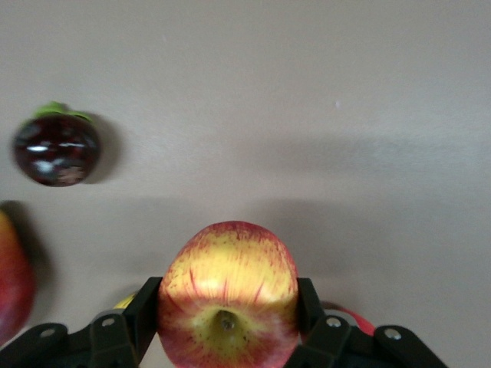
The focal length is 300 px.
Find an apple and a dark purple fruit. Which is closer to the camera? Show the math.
Apple: at (229, 289), depth ~ 12.4 cm
Dark purple fruit: at (57, 146), depth ~ 21.7 cm
Compare the depths: 12.4 < 21.7
Answer: apple
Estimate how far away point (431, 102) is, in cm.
26.3
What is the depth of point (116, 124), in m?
0.262
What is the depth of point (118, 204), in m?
0.272
